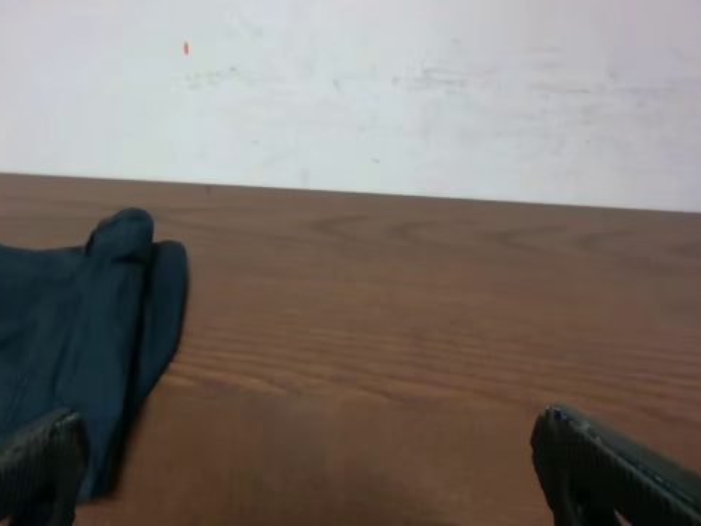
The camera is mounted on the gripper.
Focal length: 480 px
Tell me the distance from the viewpoint to pixel (46, 209).
around 53.3 cm
How far from the camera would you say pixel (685, 171) is?
around 59.4 cm
What is the depth value of pixel (218, 235)?
around 50.1 cm
Camera-wise, pixel (494, 174) or pixel (412, 450), which is closer?
pixel (412, 450)
